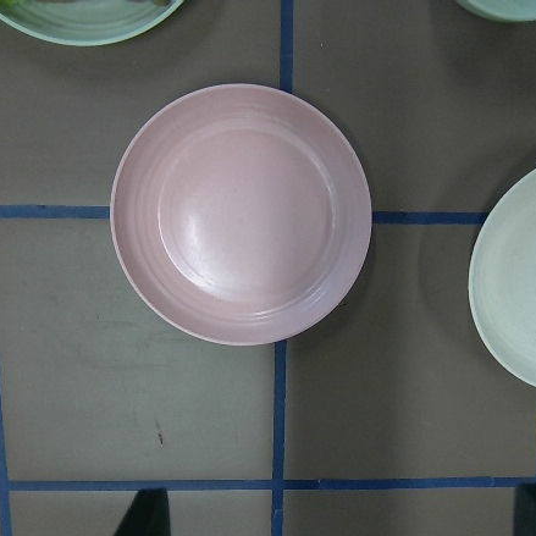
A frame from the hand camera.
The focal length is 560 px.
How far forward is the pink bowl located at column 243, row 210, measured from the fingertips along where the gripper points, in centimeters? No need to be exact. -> 31 cm.
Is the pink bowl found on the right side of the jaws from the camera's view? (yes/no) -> No.
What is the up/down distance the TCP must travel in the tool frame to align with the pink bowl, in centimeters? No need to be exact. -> Up 9 cm.
